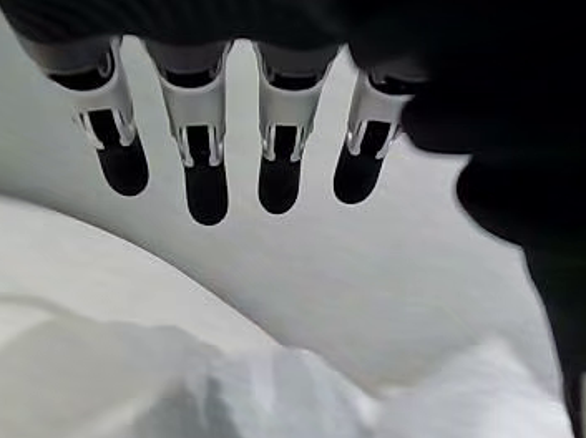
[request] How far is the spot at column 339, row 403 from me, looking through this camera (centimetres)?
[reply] Close to 24.5 centimetres.
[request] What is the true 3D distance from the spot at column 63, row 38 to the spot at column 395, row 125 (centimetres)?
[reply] ~9.2 centimetres
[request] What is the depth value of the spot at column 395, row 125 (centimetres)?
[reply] Roughly 15.1 centimetres.
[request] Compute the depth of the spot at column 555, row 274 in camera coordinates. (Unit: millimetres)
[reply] 65 millimetres.
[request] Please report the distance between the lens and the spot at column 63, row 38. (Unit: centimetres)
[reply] Estimated at 8.5 centimetres.
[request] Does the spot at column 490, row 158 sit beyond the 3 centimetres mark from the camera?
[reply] Yes.
